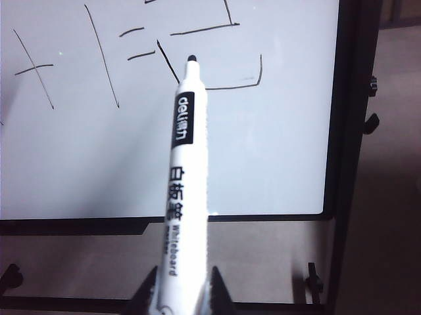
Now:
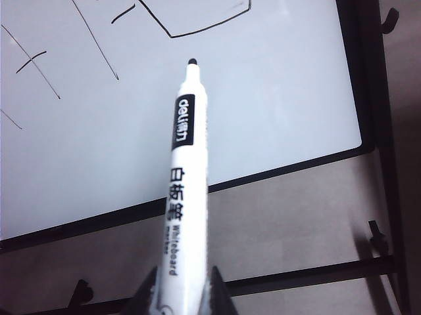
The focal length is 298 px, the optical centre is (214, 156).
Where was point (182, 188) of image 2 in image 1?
moved
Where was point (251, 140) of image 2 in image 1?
[228, 184]
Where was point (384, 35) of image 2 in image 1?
[361, 133]
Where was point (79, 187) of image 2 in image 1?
[46, 188]
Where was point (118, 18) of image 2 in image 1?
[136, 57]
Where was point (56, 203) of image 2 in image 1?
[17, 198]
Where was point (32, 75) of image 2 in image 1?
[31, 81]
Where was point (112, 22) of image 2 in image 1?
[128, 59]
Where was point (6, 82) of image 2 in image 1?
[1, 80]
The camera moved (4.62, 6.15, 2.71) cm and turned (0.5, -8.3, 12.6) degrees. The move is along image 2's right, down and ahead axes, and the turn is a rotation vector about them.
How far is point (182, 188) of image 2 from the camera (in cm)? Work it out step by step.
Match in image 1: it moved, so can't triangulate
Depth by eye ≈ 10.6 cm
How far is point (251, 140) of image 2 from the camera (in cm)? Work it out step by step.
Match in image 1: (228, 184)
Lens distortion: small
Corrected for the turn = (228, 184) rotated by (-0.5, 8.3, -12.6) degrees = (278, 179)
Shift in y = 179 − 140 = 39 px
Pixels from centre = 179 − 156 = 23 px
Depth = (focal length × move down − pixels from centre × move ahead) ÷ shift = (298 × 6.15 − 23 × 2.71) ÷ 39 = (1832.7 − 62.33) ÷ 39 = 1770.37 ÷ 39 = 45.4 cm
